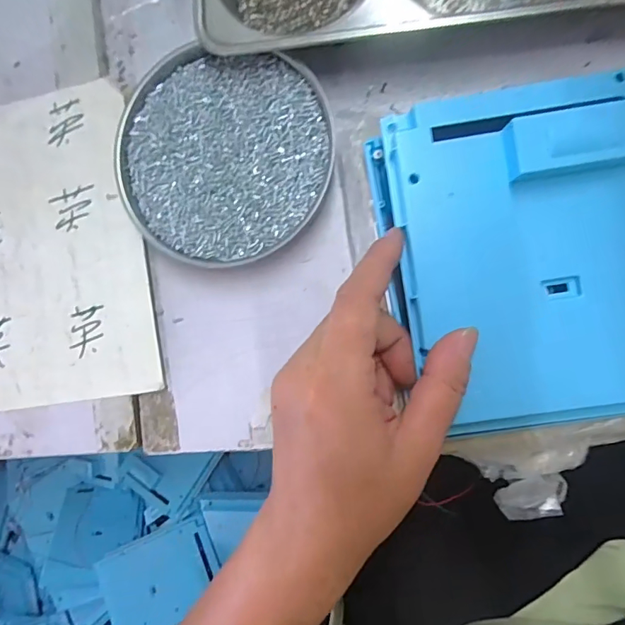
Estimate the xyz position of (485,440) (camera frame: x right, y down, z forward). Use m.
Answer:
(0.092, 0.068, 0.250)

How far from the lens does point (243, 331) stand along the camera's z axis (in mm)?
308

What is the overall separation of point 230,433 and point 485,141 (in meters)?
0.23

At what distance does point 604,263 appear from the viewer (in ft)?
0.70

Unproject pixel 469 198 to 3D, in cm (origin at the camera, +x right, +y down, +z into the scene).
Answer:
(7.1, -5.2, 21.4)

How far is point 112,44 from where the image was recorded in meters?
0.32

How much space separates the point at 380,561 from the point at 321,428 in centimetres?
22.0

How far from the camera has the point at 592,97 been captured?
21.1 centimetres

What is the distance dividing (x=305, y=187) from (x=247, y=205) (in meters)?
0.04

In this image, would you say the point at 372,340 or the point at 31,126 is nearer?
the point at 372,340

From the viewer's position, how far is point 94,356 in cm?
31.8

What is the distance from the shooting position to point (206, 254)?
291 millimetres

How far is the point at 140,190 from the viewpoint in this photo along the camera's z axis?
0.30 meters

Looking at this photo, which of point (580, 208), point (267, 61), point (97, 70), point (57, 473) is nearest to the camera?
point (580, 208)

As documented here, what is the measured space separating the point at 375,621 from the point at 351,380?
247 millimetres

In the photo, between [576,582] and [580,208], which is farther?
[576,582]

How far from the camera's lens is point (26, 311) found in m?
0.33

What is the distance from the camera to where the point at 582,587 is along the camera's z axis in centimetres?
29.4

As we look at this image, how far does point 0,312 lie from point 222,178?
7.40 inches

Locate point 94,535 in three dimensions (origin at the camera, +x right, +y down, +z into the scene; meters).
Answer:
(-0.337, 0.344, 0.724)

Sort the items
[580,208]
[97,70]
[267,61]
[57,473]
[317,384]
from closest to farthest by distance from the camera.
[317,384] → [580,208] → [267,61] → [97,70] → [57,473]

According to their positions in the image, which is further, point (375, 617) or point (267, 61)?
point (375, 617)

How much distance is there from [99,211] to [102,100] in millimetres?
74
